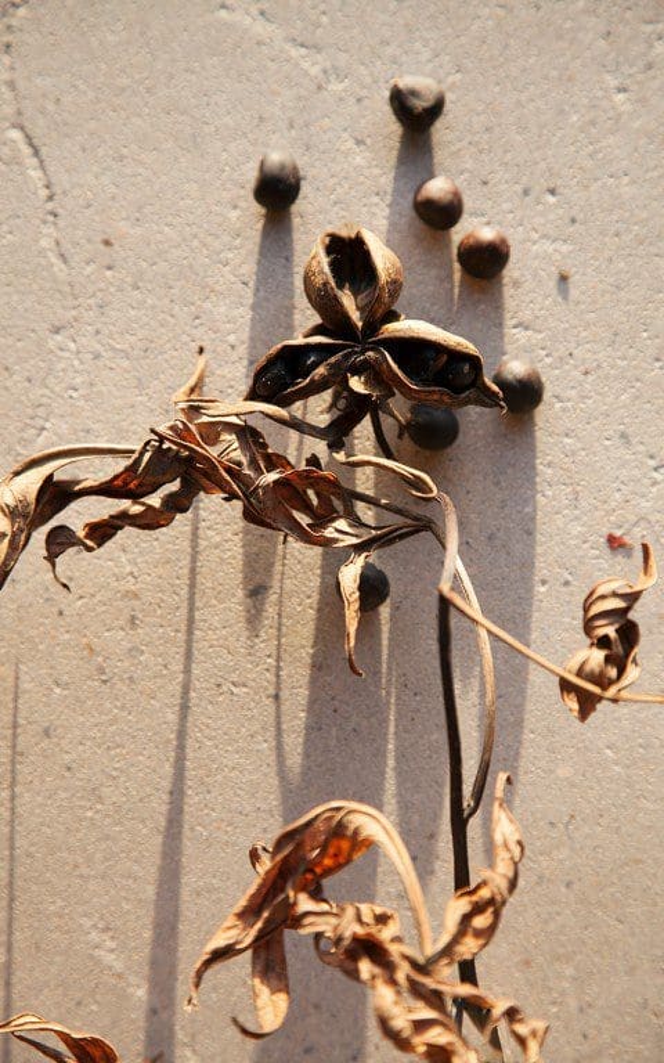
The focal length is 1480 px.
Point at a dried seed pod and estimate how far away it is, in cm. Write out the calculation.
Location: (352, 280)
Edge pixels: (349, 226), (356, 335)
Apparent span = sqrt((356 - 349)^2 + (335 - 226)^2) = 109 px
Physical span ≈ 2.1 cm
Distance = focal length * physical span / apparent span = 1480 * 2.1 / 109 = 28.5 cm
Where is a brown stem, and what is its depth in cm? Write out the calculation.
Location: (455, 770)
Edge pixels: (439, 595), (459, 1027)
Apparent span = sqrt((459 - 439)^2 + (1027 - 595)^2) = 432 px
Physical span ≈ 7.7 cm
Distance = focal length * physical span / apparent span = 1480 * 7.7 / 432 = 26.4 cm
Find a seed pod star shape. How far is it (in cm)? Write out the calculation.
Location: (368, 339)
Edge pixels: (307, 298), (501, 406)
Apparent span = sqrt((501 - 307)^2 + (406 - 298)^2) = 222 px
Physical span ≈ 4.2 cm
Distance = focal length * physical span / apparent span = 1480 * 4.2 / 222 = 28.0 cm
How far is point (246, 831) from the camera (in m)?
0.323
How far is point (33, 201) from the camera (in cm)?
32.6
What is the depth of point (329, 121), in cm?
32.5
